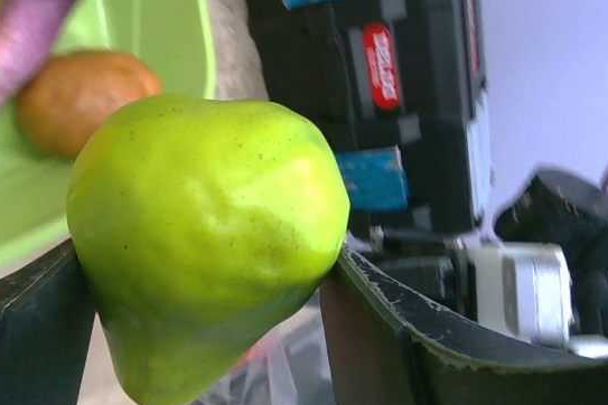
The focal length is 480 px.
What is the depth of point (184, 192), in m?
0.102
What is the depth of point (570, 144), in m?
0.641
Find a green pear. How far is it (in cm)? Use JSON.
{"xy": [209, 207], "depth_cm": 10.2}
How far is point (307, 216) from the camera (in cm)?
10.9
